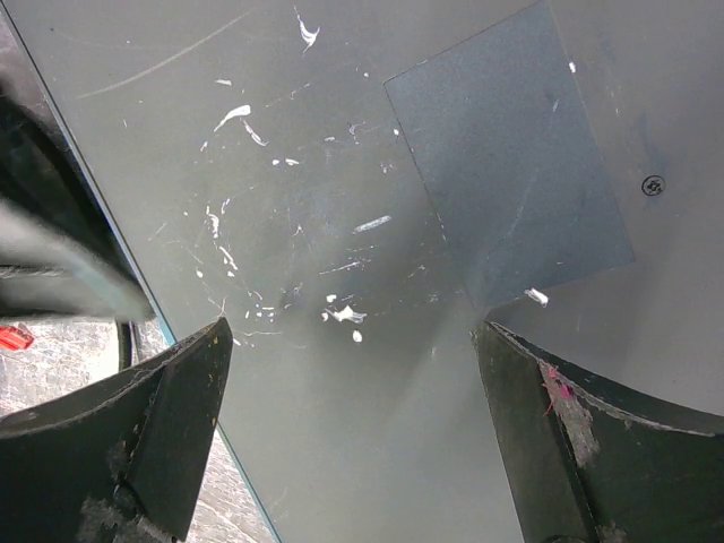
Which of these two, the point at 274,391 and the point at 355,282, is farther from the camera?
the point at 274,391

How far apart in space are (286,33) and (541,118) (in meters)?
0.086

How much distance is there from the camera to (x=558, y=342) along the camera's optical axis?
0.499 ft

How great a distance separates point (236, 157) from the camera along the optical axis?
0.161 meters

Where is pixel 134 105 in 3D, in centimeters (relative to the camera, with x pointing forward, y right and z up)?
(16.6, -8.5, 6.3)

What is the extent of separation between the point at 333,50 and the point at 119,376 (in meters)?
0.114

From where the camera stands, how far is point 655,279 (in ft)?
0.457

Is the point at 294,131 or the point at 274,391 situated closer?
the point at 294,131

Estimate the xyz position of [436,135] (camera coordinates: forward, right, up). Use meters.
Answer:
(0.143, 0.025, 0.044)

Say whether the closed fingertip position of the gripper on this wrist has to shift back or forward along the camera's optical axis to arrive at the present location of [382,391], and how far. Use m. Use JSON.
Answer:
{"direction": "forward", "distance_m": 0.024}

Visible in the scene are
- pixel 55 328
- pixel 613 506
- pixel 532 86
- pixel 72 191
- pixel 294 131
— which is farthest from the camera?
pixel 55 328

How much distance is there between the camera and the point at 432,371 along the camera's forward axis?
0.166 metres

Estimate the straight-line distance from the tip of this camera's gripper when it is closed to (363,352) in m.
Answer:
0.023

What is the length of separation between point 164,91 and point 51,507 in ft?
0.468

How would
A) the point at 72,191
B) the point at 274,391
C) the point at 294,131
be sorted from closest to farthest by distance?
the point at 294,131, the point at 274,391, the point at 72,191

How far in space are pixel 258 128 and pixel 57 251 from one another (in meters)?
0.109

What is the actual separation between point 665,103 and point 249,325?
0.518 feet

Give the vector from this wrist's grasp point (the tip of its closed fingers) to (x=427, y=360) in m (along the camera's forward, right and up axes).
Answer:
(0.016, 0.027, -0.012)

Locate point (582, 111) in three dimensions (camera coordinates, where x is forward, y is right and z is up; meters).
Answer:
(0.131, 0.066, 0.048)

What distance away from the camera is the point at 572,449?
0.283ft

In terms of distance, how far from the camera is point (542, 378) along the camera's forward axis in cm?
10.0

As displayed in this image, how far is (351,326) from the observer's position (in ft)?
0.552

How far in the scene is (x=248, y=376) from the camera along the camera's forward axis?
0.185 metres

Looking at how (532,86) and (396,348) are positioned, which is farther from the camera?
(396,348)

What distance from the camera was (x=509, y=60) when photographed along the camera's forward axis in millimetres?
130

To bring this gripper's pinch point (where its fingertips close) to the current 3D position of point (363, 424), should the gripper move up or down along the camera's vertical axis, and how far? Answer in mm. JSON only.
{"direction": "down", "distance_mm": 41}

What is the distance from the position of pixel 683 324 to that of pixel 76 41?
23.6 cm
